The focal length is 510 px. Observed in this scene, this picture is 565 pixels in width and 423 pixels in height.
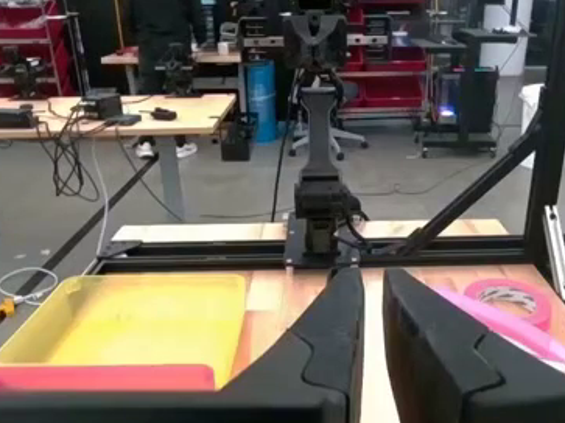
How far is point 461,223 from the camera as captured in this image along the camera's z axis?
0.98 m

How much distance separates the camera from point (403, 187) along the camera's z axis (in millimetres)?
3309

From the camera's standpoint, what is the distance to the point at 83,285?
727 millimetres

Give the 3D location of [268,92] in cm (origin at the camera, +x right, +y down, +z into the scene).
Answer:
(-10.4, -95.7, 407.3)

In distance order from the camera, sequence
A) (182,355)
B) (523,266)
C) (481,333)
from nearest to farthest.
(481,333)
(182,355)
(523,266)

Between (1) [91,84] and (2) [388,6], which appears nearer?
(2) [388,6]

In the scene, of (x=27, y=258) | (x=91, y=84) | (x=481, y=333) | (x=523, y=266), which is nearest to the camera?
(x=481, y=333)

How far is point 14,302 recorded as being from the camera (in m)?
2.39

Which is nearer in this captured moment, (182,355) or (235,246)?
(182,355)

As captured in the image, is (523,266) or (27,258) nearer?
(523,266)

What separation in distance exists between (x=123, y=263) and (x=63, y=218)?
2576 millimetres

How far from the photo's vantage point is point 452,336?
0.233 feet

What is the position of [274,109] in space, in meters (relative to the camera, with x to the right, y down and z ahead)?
(-0.055, -0.838, 4.166)

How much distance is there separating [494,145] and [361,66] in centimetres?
120.9

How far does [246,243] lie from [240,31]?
328.4 cm

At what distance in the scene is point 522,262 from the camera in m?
0.81

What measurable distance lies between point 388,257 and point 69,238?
2.54 meters

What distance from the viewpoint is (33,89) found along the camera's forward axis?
106.94 inches

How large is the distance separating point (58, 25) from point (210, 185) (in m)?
1.85

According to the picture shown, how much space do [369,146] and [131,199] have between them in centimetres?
193.5

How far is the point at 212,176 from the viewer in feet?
11.82

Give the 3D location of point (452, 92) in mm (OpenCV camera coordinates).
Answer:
(1305, -914, 3755)

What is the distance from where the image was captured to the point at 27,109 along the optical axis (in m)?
2.24
